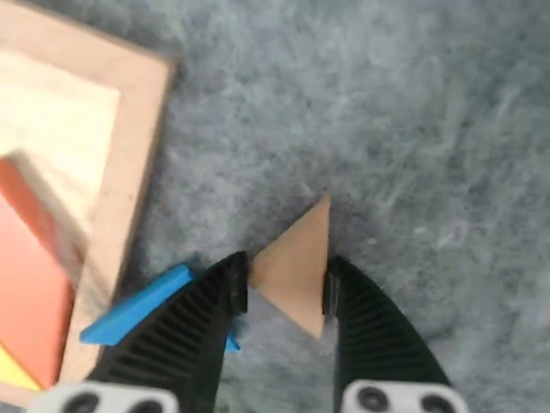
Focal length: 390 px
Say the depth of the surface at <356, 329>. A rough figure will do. 95 millimeters
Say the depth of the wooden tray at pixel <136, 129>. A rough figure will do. 99 millimeters
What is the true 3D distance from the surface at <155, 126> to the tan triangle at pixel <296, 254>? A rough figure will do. 52 millimeters
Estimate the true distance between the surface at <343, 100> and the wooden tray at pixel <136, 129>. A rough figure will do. 55 millimeters
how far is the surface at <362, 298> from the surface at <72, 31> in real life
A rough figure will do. 98 millimeters
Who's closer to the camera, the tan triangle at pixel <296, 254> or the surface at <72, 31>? the surface at <72, 31>
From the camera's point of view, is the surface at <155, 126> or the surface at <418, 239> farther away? the surface at <418, 239>
